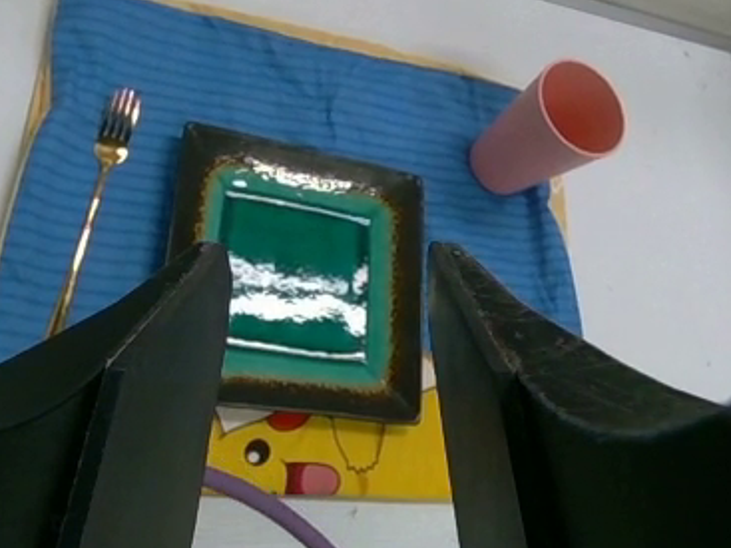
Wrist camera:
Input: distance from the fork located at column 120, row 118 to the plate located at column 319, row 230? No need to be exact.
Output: Close to 18 centimetres.
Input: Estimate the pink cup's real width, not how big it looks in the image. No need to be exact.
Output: Around 7 centimetres across.
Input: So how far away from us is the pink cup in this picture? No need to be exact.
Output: About 63 centimetres.
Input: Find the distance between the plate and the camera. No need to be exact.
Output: About 62 centimetres.
